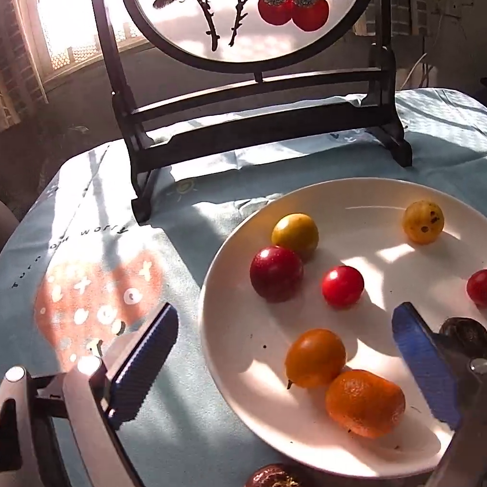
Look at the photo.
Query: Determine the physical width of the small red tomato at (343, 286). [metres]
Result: approx. 0.032 metres
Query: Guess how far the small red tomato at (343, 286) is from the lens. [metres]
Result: approx. 0.202 metres
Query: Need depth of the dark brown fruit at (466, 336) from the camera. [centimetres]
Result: approx. 15.6 centimetres
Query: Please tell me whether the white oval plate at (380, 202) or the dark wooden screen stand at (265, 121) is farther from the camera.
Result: the dark wooden screen stand
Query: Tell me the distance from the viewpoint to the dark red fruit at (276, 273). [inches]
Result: approx. 8.2 inches
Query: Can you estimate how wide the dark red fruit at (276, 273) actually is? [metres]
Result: approx. 0.040 metres
